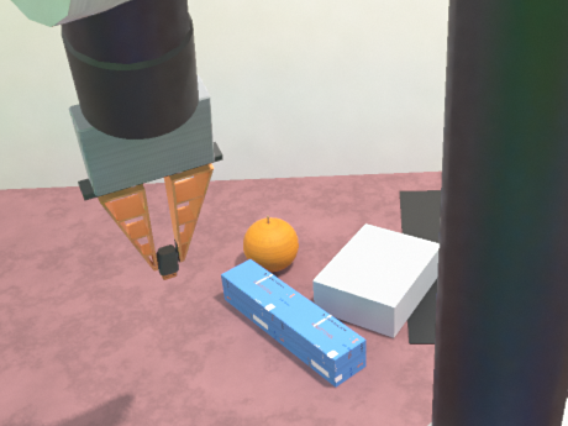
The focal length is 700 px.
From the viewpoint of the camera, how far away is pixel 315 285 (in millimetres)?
782

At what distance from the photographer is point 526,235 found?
0.286m

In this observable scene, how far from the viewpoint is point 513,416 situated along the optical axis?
1.120 ft

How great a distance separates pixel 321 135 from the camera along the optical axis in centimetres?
137.5

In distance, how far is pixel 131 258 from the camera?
923 millimetres

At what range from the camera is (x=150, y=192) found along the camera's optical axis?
3.505 ft

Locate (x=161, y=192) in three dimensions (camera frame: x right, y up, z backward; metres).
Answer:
(-0.184, 0.031, -1.066)

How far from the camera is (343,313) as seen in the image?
77.8cm

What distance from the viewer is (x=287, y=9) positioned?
1.249 m

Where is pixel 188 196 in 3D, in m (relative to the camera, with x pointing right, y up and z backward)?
(-0.073, 0.012, -0.539)

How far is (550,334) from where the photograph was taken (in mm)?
315
